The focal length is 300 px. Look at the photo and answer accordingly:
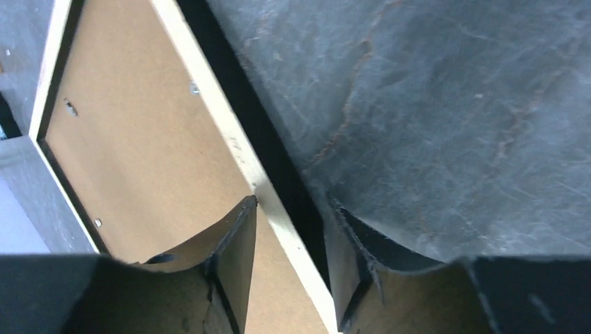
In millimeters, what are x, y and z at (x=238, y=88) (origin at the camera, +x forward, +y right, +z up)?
(154, -28, 41)

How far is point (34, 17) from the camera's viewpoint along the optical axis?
0.28 meters

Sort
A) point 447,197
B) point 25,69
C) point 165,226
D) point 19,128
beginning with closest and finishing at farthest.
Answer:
point 447,197 < point 165,226 < point 25,69 < point 19,128

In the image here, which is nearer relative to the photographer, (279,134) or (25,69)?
(279,134)

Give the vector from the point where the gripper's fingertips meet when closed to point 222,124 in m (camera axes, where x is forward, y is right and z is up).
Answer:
(0.010, -0.036, 0.040)

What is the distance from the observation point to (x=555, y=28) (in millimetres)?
84

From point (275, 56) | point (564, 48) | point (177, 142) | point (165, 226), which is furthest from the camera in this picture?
point (165, 226)

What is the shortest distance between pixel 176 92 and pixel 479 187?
164mm

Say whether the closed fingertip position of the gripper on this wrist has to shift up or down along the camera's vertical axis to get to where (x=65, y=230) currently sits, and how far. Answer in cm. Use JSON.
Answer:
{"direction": "down", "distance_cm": 8.9}

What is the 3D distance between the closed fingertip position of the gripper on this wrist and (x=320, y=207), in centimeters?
1.8

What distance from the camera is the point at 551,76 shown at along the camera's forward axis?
0.289 ft

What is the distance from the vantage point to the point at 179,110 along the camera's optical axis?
0.603 feet

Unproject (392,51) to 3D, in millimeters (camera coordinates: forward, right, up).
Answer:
(111, 37, 43)

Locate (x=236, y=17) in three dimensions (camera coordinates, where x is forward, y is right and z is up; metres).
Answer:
(0.147, -0.028, 0.074)

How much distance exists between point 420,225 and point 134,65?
0.20 m

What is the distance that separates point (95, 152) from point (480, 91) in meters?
0.31

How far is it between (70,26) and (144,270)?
0.846ft

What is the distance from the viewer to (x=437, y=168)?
11.6 cm

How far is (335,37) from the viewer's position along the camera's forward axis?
0.398ft

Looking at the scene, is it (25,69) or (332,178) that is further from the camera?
(25,69)

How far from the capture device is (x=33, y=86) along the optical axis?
1.150 ft

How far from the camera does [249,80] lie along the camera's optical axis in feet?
0.51

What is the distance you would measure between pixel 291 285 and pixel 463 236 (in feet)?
0.34

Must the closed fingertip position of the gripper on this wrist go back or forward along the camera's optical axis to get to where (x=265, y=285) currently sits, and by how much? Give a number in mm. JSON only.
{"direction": "forward", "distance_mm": 47}

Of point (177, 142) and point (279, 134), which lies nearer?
point (279, 134)

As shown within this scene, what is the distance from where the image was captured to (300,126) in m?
0.15

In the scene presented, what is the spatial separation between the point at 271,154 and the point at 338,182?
37 mm
